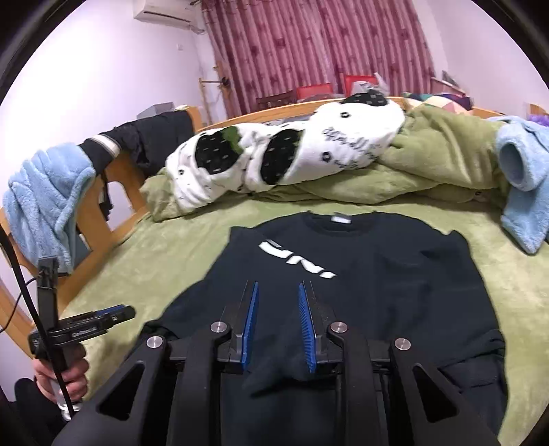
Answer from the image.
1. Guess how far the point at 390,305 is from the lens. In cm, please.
25.5 centimeters
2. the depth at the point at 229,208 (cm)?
64.9 centimeters
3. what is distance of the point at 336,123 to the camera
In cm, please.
44.9 centimeters
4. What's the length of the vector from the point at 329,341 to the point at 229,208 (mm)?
613 millimeters
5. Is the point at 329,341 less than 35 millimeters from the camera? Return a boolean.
false
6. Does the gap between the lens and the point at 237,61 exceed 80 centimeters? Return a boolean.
true
